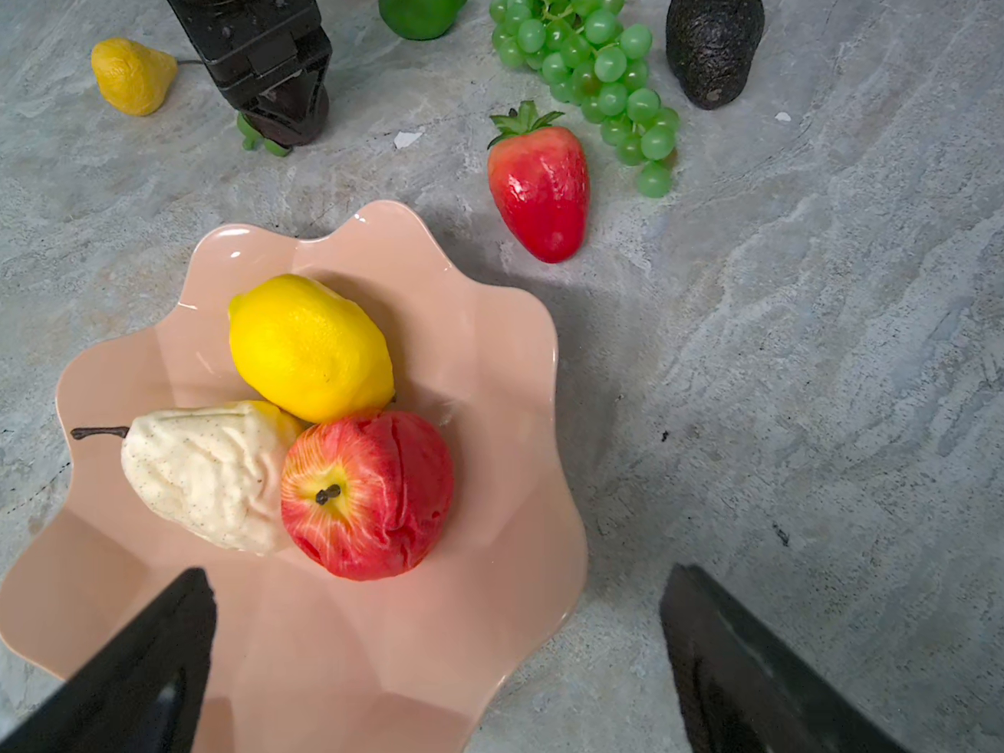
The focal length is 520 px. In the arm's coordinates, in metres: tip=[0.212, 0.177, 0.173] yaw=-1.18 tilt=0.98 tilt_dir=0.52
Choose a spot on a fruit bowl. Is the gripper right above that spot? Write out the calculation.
Fruit bowl: pixel (357, 672)
Going straight down, the gripper lands at: (489, 600)
Offset right in the image: about -0.058 m
Offset up in the image: about -0.025 m
Image right, in the arm's axes = (cos(yaw), sin(yaw)) = (cos(-1.18), sin(-1.18)) = (0.381, -0.925)
Image up, in the arm's axes = (-sin(yaw), cos(yaw)) = (0.925, 0.381)
Move = offset right * image right + offset up * image up = -0.058 * (0.381, -0.925) + (-0.025) * (0.925, 0.381) = (-0.045, 0.044) m
New position = tip + move = (0.212, 0.177) + (-0.045, 0.044) = (0.167, 0.221) m
Length of the move = sqrt((-0.045)^2 + 0.044^2) = 0.063 m
Lined up (within 0.02 m)? 0.063 >= 0.02, so no
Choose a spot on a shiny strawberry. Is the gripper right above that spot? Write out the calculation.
Shiny strawberry: pixel (535, 161)
Going straight down, the gripper lands at: (489, 600)
Offset right in the image: about 0.037 m
Offset up in the image: about 0.201 m
Image right, in the arm's axes = (cos(yaw), sin(yaw)) = (cos(-1.18), sin(-1.18)) = (0.381, -0.925)
Image up, in the arm's axes = (-sin(yaw), cos(yaw)) = (0.925, 0.381)
Move = offset right * image right + offset up * image up = 0.037 * (0.381, -0.925) + 0.201 * (0.925, 0.381) = (0.200, 0.042) m
New position = tip + move = (0.212, 0.177) + (0.200, 0.042) = (0.412, 0.219) m
Length of the move = sqrt(0.200^2 + 0.042^2) = 0.204 m
Lined up (within 0.02 m)? 0.204 >= 0.02, so no
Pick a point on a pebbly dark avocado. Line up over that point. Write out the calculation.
Pebbly dark avocado: pixel (715, 17)
Going straight down, the gripper lands at: (489, 600)
Offset right in the image: about 0.150 m
Offset up in the image: about 0.283 m
Image right, in the arm's axes = (cos(yaw), sin(yaw)) = (cos(-1.18), sin(-1.18)) = (0.381, -0.925)
Image up, in the arm's axes = (-sin(yaw), cos(yaw)) = (0.925, 0.381)
Move = offset right * image right + offset up * image up = 0.150 * (0.381, -0.925) + 0.283 * (0.925, 0.381) = (0.319, -0.031) m
New position = tip + move = (0.212, 0.177) + (0.319, -0.031) = (0.531, 0.146) m
Length of the move = sqrt(0.319^2 + (-0.031)^2) = 0.321 m
Lined up before the move (within 0.02 m)? 0.321 >= 0.02, so no
